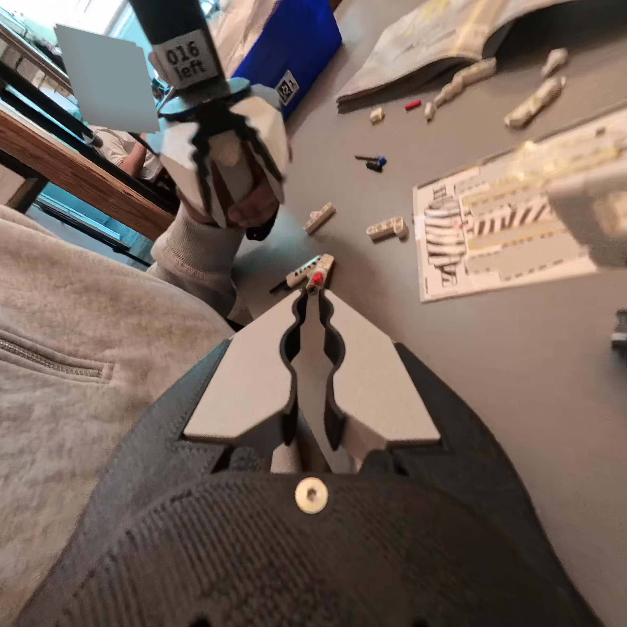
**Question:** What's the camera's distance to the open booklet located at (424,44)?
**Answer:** About 26.8 cm

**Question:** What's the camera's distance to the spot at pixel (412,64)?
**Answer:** About 26.7 cm

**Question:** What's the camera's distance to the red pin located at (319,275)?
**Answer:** About 22.1 cm

